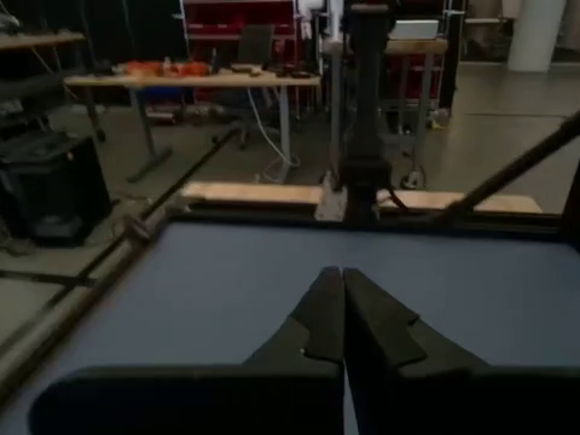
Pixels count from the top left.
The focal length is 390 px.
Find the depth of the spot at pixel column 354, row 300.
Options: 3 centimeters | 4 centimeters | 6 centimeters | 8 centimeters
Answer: 8 centimeters
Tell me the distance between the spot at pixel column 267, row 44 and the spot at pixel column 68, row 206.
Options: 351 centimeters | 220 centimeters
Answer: 220 centimeters
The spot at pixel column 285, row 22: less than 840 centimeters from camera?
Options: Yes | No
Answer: Yes
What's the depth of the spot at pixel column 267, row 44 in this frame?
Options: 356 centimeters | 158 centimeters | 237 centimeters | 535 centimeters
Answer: 356 centimeters
